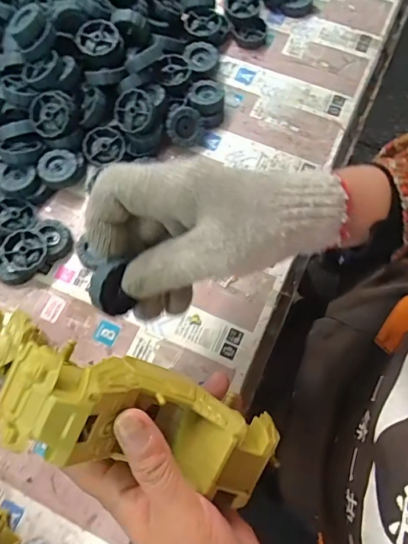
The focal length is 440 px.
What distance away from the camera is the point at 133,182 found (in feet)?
0.853

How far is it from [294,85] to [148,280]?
32.5 cm

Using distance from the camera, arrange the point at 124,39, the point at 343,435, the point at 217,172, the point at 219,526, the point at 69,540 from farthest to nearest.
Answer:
1. the point at 124,39
2. the point at 343,435
3. the point at 69,540
4. the point at 217,172
5. the point at 219,526

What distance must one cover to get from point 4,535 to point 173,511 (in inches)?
7.30

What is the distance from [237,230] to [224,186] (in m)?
0.028

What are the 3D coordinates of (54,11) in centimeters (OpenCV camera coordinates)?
(-14.8, -25.7, 43.7)

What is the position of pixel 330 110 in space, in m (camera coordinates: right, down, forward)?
(0.135, -0.172, 0.479)

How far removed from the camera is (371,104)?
50.6 centimetres

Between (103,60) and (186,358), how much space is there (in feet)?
1.008

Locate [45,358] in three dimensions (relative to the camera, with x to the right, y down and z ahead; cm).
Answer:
(-7.9, 4.3, 21.4)

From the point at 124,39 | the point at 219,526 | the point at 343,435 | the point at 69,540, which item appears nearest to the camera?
the point at 219,526

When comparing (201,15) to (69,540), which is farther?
(201,15)

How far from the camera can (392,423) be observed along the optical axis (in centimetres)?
29.9

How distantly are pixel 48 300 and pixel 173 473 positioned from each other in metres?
0.230

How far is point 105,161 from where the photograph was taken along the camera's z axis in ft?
1.425

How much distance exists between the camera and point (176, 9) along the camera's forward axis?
19.37 inches

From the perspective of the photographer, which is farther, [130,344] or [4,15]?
[4,15]

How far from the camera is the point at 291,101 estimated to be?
0.481 m

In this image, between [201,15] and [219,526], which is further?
[201,15]

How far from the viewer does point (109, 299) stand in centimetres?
28.0

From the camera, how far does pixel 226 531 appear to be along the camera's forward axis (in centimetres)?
23.3

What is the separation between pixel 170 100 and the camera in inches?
17.90

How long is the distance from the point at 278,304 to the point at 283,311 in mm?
10
